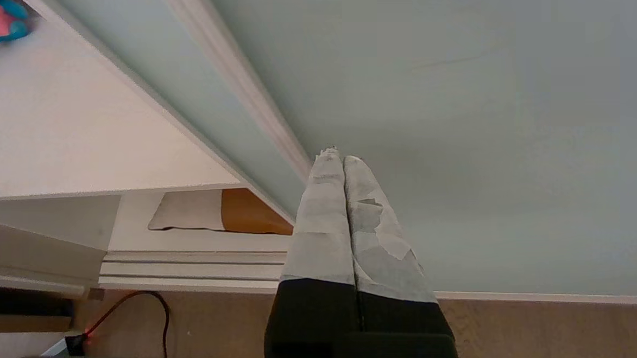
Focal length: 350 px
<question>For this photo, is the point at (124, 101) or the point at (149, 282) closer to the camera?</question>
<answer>the point at (124, 101)</answer>
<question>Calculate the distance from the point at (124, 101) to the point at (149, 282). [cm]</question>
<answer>59.7 centimetres</answer>
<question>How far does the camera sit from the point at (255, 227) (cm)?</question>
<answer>86.3 centimetres</answer>
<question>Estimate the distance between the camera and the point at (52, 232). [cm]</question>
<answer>86.8 centimetres</answer>
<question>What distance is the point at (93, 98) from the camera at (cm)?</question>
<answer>61.4 centimetres</answer>
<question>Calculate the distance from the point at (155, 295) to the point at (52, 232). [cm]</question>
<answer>33.1 centimetres</answer>
